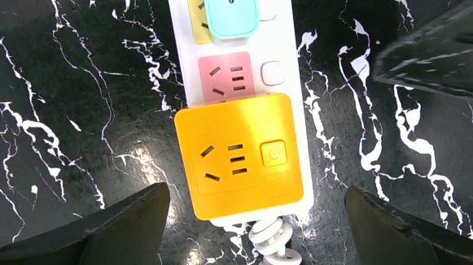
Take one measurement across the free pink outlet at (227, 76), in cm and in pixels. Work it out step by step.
Actual span ~ 3.4 cm
Edges: (201, 80), (252, 73)
Span in the image = sqrt((252 - 201)**2 + (80 - 73)**2) = 51 px
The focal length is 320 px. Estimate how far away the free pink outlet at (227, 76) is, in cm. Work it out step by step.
Distance from the camera = focal length * actual span / span in the image = 320 * 3.4 / 51 = 21.3 cm
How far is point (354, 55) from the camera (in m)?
0.249
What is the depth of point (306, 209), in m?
0.268
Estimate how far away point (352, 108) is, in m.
0.257
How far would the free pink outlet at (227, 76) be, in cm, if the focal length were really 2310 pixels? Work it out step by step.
Distance from the camera = focal length * actual span / span in the image = 2310 * 3.4 / 51 = 154.0 cm
